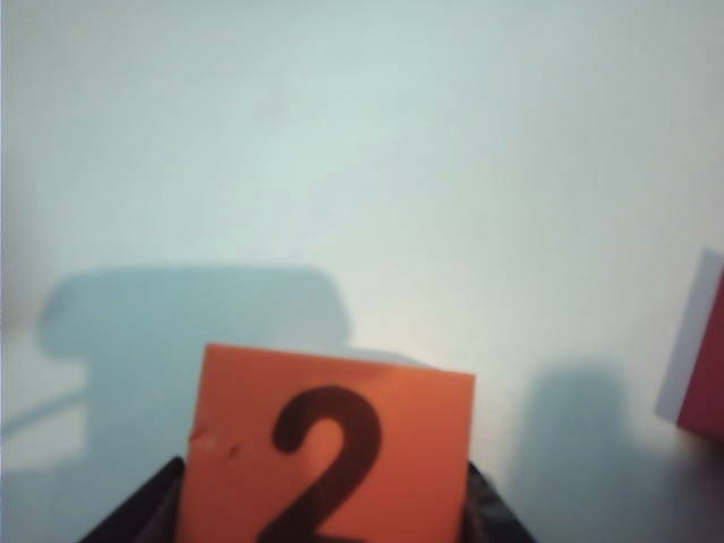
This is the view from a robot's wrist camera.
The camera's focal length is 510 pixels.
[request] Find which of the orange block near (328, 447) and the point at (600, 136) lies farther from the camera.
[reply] the point at (600, 136)
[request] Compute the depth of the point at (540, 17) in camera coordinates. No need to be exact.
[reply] 16 centimeters
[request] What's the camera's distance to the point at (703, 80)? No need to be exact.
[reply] 16 centimeters
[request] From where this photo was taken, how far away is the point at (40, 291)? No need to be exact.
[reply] 15 centimeters
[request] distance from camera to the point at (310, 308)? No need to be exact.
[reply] 15 centimeters
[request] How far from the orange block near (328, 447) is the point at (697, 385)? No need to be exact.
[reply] 11 centimeters
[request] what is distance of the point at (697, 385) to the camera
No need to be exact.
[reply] 14 centimeters
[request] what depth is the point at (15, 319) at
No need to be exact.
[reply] 14 centimeters
